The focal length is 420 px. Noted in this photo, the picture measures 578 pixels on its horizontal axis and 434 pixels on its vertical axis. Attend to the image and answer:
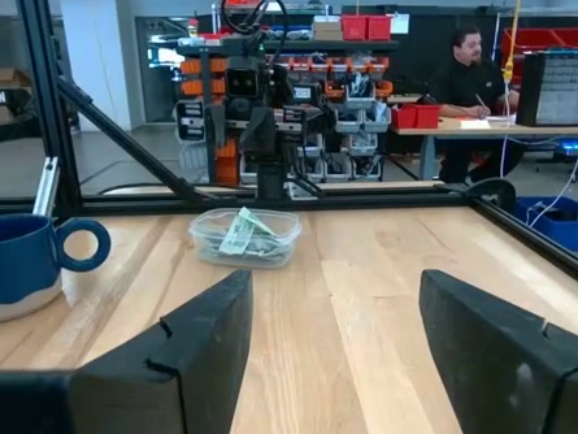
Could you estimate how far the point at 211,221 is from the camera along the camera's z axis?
0.608 metres

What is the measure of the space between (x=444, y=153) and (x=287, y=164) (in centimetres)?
232.5

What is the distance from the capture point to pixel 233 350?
0.283 ft

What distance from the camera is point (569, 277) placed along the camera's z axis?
50.9 centimetres

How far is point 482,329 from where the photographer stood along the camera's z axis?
3.01 inches

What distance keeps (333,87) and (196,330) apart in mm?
2287

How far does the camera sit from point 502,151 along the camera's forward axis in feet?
8.402

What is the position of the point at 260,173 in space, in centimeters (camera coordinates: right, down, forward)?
(-5.0, -7.6, 73.5)

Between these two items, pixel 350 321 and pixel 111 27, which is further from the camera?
pixel 111 27

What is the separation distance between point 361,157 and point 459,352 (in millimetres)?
2304

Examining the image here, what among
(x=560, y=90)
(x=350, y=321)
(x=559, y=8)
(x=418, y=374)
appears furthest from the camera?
(x=559, y=8)

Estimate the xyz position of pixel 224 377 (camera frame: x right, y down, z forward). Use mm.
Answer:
(-12, 31, 81)

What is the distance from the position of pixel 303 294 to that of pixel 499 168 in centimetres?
263.5

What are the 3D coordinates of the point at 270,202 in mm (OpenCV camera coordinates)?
(-32, -27, 751)

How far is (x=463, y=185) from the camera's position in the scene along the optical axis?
2.646 feet

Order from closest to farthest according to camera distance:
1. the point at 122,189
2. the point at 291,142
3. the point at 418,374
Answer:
the point at 418,374
the point at 291,142
the point at 122,189

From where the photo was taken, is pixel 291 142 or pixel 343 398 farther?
pixel 291 142

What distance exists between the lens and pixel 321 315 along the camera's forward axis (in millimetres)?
439

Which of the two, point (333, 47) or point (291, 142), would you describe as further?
point (333, 47)

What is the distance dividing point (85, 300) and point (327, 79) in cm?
198.2

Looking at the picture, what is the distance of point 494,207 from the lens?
2.331 feet

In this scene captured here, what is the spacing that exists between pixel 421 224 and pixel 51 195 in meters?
0.602

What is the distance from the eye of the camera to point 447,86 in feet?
8.772
